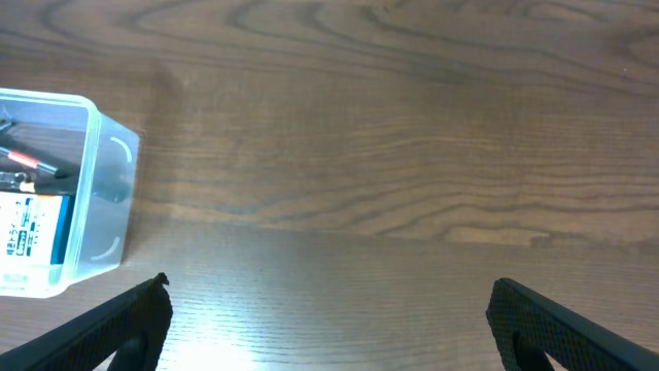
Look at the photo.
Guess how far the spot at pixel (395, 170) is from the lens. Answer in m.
Around 0.401 metres
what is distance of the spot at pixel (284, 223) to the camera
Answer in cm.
Around 39.4 centimetres
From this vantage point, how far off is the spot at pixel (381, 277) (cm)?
Around 38.6 centimetres
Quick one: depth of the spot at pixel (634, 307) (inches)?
Around 15.0 inches
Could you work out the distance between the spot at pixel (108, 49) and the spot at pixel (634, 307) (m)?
Around 0.706 metres
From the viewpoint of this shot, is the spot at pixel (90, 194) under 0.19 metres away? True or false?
False
